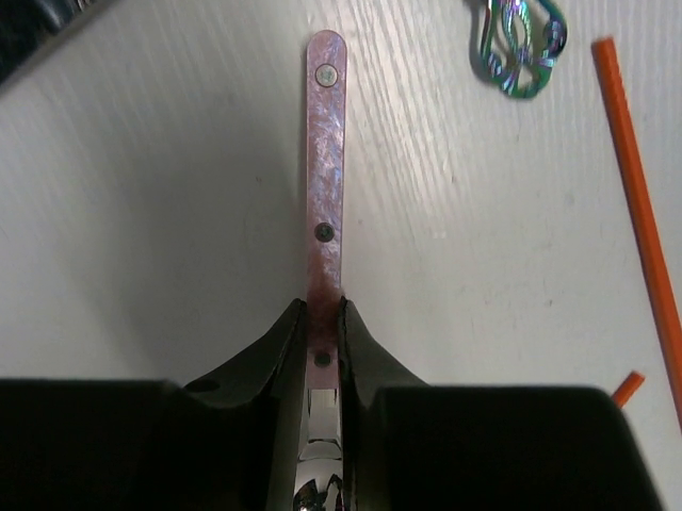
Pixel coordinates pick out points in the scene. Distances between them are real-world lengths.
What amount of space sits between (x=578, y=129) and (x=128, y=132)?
0.474 ft

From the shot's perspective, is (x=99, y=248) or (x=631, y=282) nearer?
(x=99, y=248)

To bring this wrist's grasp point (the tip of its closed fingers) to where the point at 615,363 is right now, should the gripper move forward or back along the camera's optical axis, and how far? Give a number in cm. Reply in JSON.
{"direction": "forward", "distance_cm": 2.7}

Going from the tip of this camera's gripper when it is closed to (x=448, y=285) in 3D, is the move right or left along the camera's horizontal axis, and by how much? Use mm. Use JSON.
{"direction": "right", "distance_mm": 46}

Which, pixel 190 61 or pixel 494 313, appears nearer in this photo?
pixel 190 61

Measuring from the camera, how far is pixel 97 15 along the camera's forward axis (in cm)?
11.4

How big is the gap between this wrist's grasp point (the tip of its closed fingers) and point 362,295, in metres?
0.015

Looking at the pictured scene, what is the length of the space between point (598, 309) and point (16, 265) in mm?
213

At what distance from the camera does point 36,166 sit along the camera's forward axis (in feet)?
0.414

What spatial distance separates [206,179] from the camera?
0.132m

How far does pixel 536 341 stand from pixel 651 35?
0.366 ft

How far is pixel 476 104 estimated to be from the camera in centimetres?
13.2

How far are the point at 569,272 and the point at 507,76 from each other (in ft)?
0.253

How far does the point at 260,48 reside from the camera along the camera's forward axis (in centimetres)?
12.0

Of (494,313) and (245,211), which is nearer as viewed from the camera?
(245,211)

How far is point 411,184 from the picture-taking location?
0.140 m

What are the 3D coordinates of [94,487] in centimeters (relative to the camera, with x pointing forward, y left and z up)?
(2.9, 1.7, -1.6)

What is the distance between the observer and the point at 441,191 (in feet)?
0.465

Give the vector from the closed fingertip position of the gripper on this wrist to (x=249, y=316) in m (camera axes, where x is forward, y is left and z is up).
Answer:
(0.002, 0.027, -0.003)

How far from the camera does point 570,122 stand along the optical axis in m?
0.137

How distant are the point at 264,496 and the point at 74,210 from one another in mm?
111

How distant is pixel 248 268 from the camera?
145 mm

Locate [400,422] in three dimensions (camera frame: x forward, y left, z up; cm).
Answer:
(3.2, -0.5, -1.2)

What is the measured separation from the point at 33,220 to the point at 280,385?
110 mm

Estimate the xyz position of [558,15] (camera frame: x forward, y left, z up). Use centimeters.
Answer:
(12.1, -6.4, 7.2)
